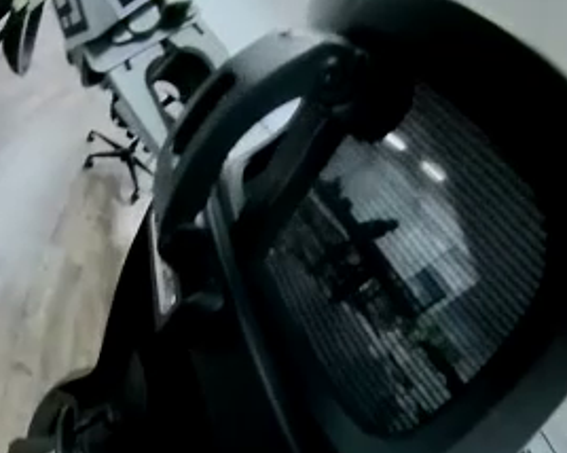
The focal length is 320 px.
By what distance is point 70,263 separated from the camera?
1.348 metres

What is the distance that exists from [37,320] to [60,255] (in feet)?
1.327

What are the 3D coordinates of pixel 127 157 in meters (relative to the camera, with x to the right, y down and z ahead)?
(-1.102, -0.528, 2.279)

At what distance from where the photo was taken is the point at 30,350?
89.5 cm

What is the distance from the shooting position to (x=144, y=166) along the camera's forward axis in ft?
8.483

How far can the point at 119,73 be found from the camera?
252 mm

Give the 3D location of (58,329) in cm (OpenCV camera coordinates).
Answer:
(-86.4, 33.3, 104.6)

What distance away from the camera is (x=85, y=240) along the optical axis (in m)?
1.538

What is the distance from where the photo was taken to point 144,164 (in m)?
2.615

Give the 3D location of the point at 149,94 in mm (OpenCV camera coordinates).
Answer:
(-111, -114, 268)

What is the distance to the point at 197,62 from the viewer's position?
29.2cm

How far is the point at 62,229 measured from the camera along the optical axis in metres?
1.458

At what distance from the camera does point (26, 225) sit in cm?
129.7
